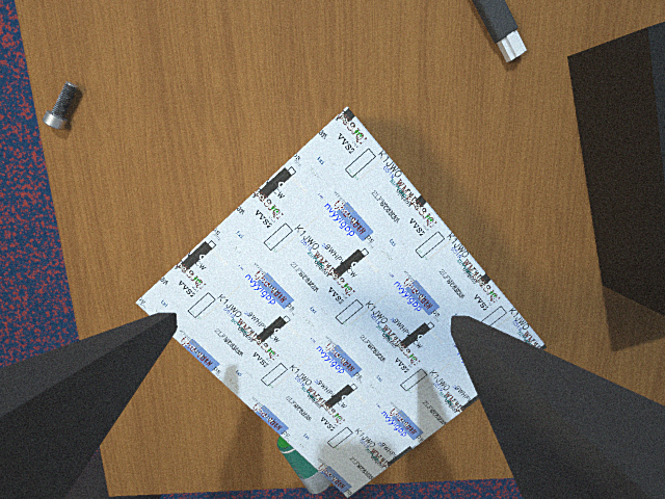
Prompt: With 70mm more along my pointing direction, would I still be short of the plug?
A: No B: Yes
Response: B

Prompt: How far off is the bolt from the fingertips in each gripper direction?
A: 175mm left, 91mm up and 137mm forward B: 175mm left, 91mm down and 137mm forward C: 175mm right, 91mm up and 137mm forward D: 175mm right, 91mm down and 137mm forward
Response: A

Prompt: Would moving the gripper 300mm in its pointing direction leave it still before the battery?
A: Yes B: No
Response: B

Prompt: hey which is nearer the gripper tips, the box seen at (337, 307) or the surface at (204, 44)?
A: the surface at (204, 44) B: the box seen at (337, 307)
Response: B

